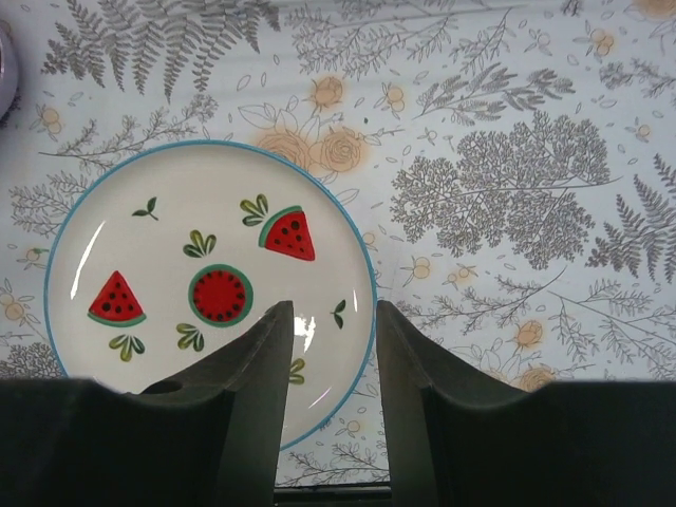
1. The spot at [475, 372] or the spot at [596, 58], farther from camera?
The spot at [596, 58].
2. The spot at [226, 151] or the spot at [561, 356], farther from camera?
The spot at [561, 356].
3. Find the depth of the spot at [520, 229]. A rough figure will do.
29 centimeters.
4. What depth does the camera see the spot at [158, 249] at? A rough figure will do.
27 centimeters.
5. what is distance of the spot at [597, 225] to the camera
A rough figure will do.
29 centimeters.
